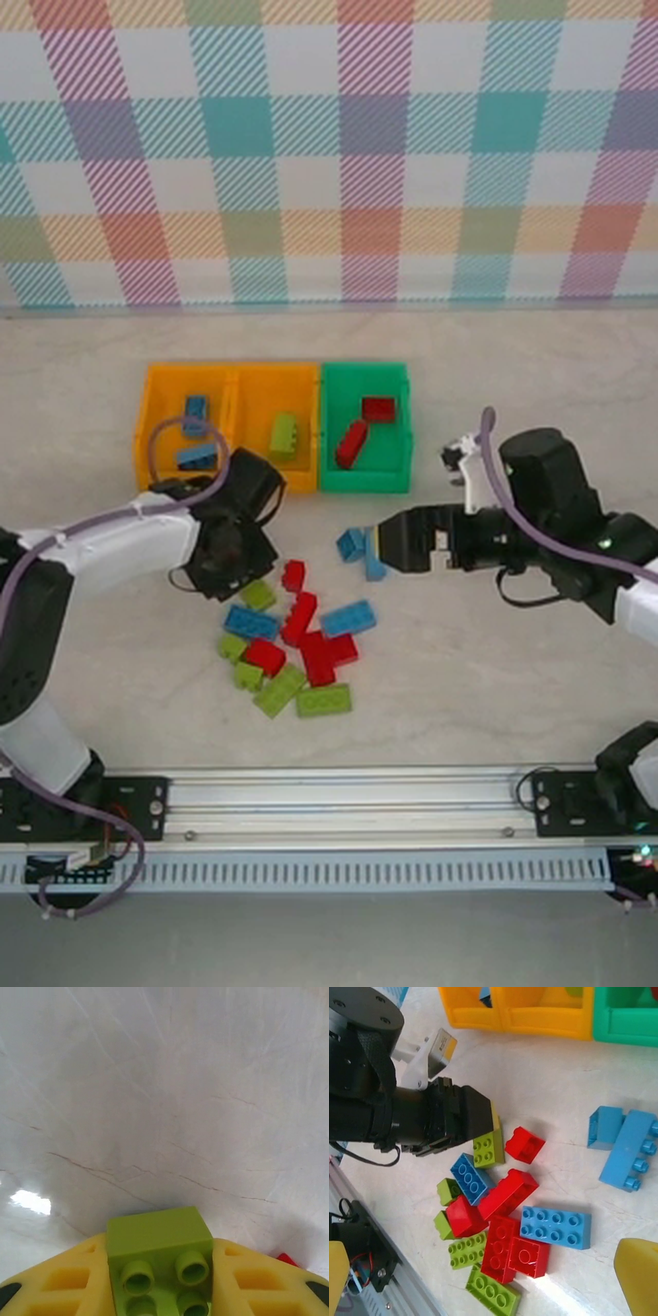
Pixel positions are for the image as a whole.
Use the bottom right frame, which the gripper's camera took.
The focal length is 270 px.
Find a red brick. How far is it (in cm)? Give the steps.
Location: (525, 1145)
Opposite edges: (511, 1137), (537, 1154)
Size in pixels = sqrt((537 - 511)**2 + (1154 - 1137)**2) = 31 px
Real size ~ 3.5 cm
Depth = focal length * real size / size in pixels = 270 * 3.5 / 31 = 30.5 cm
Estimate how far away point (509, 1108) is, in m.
0.342
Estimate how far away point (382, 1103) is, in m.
0.220
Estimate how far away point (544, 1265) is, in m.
0.260
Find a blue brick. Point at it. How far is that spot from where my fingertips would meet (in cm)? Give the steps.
Where the fingertips would meet: at (480, 1253), depth ~ 9.3 cm
Blue brick: at (469, 1175), depth ~ 33.8 cm
Ahead = object depth - fingertip depth = 33.8 - 9.3 = 24.5 cm
Right of the fingertips ~ -1.0 cm
Down from the fingertips ~ -0.6 cm
Total distance = sqrt(ahead**2 + right**2 + down**2) = sqrt(24.5**2 + (-1.0)**2 + (-0.6)**2) = 24.5 cm
